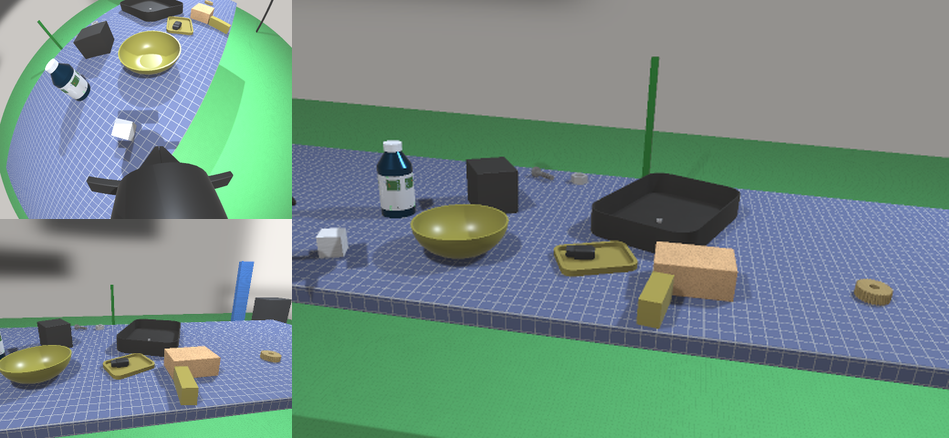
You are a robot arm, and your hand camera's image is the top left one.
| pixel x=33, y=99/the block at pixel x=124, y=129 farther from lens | Pixel x=33, y=99. |
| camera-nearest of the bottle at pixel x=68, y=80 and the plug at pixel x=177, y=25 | The bottle. |
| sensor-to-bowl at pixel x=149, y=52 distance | 30 cm. |
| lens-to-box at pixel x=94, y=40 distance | 27 cm. |
